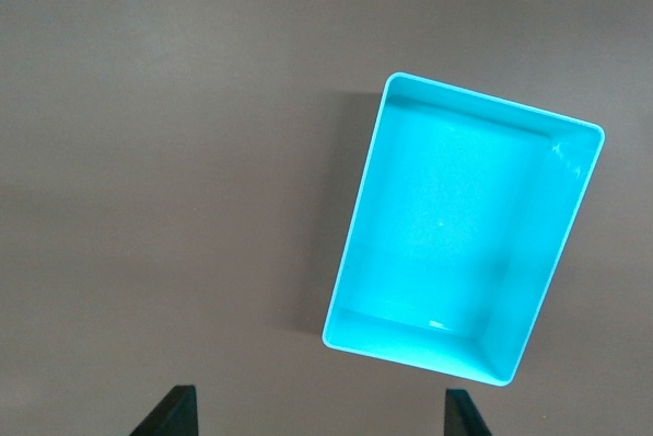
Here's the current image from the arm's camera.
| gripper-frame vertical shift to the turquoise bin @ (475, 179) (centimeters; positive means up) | 9.8 |
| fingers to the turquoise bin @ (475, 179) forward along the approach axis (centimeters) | 40.2 |
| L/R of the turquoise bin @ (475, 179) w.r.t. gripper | right |
